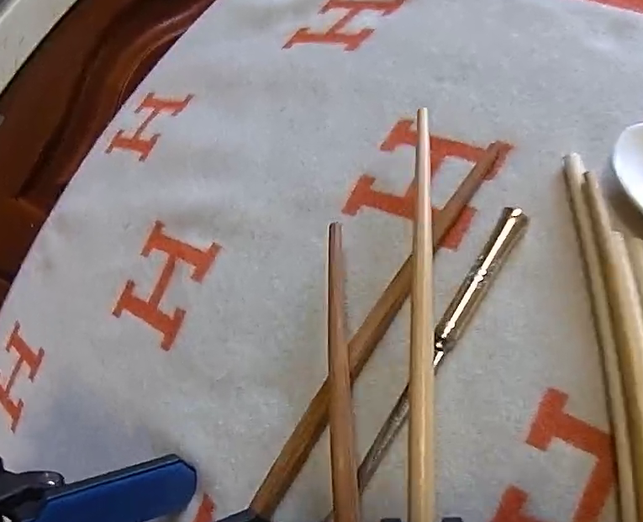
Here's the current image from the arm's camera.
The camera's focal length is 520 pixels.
[request] Quick sanity check: the surface at 259,255 more than 10 centimetres out from the camera? Yes or no?
[reply] Yes
[request] How much farther into the scene does the surface at 377,153 lie than the surface at 282,497? Reply in plain English.
[reply] The surface at 377,153 is farther by 4.5 centimetres.
[request] Check whether the distance from the camera to the surface at 62,266 is below 10 centimetres. Yes or no?
[reply] No
[request] Camera-to-surface at 448,46 range? Reply in plain English.
[reply] Looks like 20.1 centimetres.
[request] What's the depth to the surface at 18,403? Reply in plain English.
[reply] Looks like 22.4 centimetres.
[request] what is distance of the surface at 206,178 to the camera
Reply in plain English.
[reply] The surface at 206,178 sits about 22.2 centimetres away.
